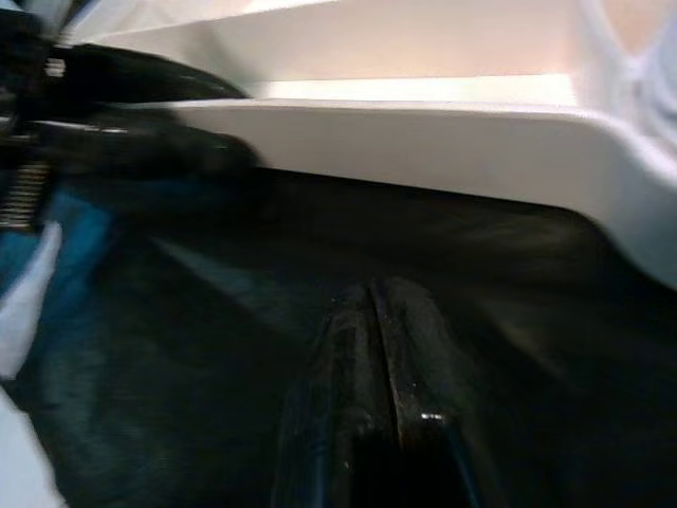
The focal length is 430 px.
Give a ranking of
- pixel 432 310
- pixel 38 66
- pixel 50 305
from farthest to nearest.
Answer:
pixel 50 305, pixel 38 66, pixel 432 310

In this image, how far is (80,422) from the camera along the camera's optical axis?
0.548 ft

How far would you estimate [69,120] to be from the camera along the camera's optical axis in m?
0.14

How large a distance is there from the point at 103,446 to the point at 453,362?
150 millimetres

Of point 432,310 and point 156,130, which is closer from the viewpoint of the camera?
point 432,310

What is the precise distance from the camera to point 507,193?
105 mm

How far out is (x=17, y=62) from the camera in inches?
4.78

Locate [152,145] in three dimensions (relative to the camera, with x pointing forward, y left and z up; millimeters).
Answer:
(138, 60, 33)

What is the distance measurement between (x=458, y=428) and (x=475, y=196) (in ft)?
0.25

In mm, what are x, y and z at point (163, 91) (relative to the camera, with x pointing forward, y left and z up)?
(149, 61, 55)

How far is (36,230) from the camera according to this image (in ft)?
0.44

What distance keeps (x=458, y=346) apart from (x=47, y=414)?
186mm

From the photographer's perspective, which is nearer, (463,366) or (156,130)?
(463,366)

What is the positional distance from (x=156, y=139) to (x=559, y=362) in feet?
0.43

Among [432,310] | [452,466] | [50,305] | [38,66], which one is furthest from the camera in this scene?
[50,305]

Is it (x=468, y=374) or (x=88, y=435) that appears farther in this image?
(x=88, y=435)

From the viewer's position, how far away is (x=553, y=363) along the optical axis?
0.09 meters

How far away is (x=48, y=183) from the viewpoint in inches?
5.30

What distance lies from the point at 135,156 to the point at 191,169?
0.058 feet

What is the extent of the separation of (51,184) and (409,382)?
13.2cm

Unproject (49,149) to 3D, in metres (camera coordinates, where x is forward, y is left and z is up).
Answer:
(0.134, 0.091, 0.031)

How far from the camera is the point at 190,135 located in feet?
0.47

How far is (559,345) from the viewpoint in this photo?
92 millimetres
